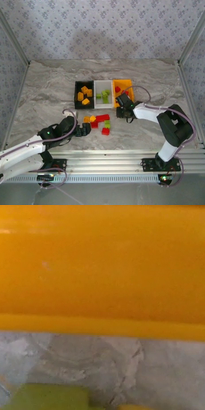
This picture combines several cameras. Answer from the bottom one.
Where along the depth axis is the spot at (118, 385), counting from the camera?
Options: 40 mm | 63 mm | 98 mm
98 mm
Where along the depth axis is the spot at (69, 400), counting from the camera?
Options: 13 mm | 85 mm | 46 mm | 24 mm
85 mm
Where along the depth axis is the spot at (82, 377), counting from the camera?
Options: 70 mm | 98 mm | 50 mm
98 mm
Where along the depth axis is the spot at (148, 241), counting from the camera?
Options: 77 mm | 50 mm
50 mm
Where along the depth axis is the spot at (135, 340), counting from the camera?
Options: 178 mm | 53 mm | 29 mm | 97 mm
97 mm
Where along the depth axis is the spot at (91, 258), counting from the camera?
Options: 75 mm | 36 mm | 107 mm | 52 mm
52 mm
